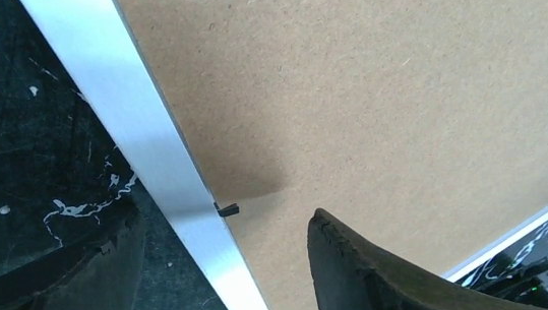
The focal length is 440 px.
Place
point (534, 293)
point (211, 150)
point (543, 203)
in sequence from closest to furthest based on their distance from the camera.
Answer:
1. point (211, 150)
2. point (543, 203)
3. point (534, 293)

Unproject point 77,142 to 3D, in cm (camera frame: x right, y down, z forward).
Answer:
(-5.4, -0.3, 11.7)

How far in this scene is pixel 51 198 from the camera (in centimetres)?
12.3

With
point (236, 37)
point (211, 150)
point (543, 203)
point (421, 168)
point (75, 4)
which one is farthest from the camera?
point (543, 203)

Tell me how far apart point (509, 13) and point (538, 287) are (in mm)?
429

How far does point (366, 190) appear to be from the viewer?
19.6 centimetres

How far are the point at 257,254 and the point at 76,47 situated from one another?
11.6 centimetres

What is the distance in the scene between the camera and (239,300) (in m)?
0.195

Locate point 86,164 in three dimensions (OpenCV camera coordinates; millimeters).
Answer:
(-54, 3, 123)

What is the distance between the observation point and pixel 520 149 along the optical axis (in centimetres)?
25.2

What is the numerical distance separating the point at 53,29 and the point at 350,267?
0.271 feet

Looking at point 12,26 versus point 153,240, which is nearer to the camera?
point 12,26

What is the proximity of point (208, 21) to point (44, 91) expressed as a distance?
0.044 metres

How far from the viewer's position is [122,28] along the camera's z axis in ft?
0.316

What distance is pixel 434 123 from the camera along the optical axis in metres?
0.190

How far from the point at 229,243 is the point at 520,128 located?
0.164 meters

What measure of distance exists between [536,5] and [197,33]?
5.39 inches

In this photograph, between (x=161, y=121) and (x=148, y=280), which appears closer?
(x=161, y=121)

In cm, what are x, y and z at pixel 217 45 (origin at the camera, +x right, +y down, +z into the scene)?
(-1.5, -2.8, 11.3)

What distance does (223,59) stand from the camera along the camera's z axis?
0.117 m

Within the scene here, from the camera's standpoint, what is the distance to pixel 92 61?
0.098 m

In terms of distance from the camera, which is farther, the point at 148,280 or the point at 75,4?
the point at 148,280

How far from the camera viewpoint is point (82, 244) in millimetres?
100
